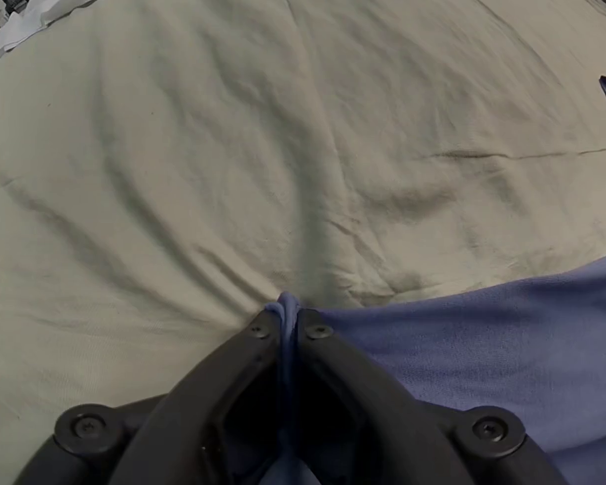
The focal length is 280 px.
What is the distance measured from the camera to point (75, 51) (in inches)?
6.59

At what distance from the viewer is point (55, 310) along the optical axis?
99 mm

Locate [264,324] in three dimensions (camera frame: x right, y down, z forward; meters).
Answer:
(-0.013, 0.029, 0.097)

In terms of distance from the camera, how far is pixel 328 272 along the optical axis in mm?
110

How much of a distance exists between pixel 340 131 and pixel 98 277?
132 millimetres

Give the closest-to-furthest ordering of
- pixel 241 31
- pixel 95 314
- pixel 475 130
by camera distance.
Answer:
pixel 95 314 → pixel 475 130 → pixel 241 31

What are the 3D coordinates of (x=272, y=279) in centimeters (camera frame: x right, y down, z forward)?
(-1.2, 1.5, 11.2)

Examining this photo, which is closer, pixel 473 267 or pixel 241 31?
pixel 473 267

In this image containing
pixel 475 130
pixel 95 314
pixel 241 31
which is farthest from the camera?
pixel 241 31

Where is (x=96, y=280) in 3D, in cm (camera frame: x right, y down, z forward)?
(-9.3, 2.1, 10.6)

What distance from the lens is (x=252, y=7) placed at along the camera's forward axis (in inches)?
6.58

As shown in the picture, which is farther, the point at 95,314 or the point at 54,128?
the point at 54,128

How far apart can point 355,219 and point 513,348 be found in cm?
9.7

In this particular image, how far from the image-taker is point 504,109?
130mm

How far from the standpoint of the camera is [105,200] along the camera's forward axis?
116 millimetres

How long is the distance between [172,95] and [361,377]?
163 mm

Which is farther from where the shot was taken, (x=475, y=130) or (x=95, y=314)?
(x=475, y=130)

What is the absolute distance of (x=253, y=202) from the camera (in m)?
0.118

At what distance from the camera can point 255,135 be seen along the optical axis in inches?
5.00

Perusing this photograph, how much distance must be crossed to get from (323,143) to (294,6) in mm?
143

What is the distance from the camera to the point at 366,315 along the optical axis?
106 millimetres

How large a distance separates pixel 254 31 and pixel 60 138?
0.153 meters

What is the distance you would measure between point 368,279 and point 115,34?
288mm
